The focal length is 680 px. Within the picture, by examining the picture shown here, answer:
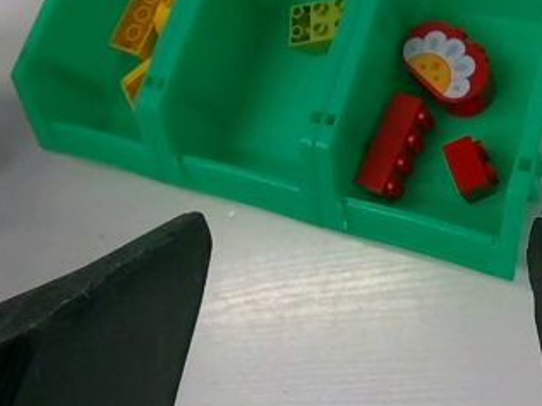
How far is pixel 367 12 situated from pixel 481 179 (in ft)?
0.384

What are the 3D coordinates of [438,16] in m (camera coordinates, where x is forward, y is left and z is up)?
(0.425, -0.109, 0.123)

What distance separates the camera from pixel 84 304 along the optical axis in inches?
3.93

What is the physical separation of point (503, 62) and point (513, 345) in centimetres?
17.6

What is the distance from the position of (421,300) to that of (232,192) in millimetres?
139

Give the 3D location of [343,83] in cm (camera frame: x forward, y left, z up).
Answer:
(37.7, -4.1, 6.8)

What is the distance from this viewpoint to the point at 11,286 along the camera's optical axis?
559mm

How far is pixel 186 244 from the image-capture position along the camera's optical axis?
14.1 centimetres

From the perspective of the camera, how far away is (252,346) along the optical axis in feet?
1.501

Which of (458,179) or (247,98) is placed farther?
(247,98)

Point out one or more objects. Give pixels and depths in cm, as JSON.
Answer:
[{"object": "tray", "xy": [307, 191], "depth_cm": 40.4}, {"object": "olive brick", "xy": [316, 24], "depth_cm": 45.8}]

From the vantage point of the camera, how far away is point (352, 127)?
389 millimetres

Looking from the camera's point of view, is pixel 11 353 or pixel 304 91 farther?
pixel 304 91

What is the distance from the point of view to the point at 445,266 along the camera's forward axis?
41.0cm

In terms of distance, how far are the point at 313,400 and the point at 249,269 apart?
9.6 centimetres

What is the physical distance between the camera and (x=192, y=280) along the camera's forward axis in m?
0.146

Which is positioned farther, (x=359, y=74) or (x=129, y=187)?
(x=129, y=187)

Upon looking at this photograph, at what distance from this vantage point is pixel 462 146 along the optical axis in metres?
0.385
